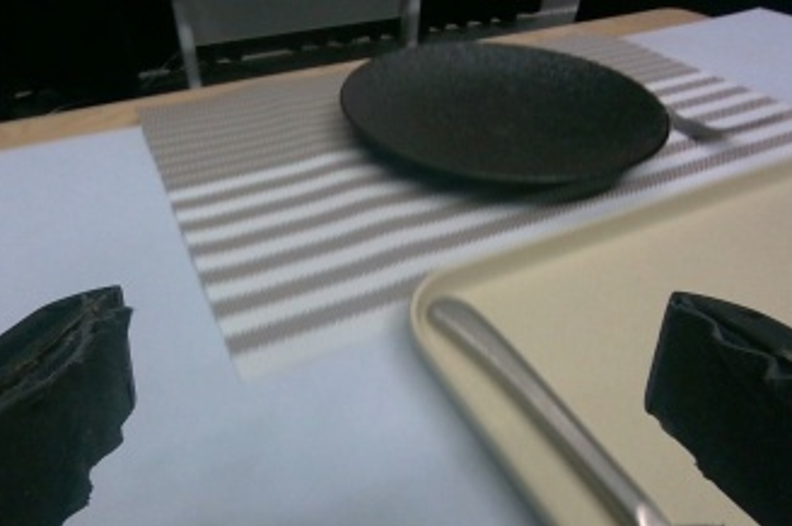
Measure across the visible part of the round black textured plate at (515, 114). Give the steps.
True span ≈ 20.1 cm
Opposite edges: (341, 93), (667, 134)
Span in pixels = √((667 - 341)² + (134 - 93)²) = 329 px
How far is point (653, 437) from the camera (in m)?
0.185
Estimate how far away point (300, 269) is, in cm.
25.6
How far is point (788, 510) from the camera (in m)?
0.066
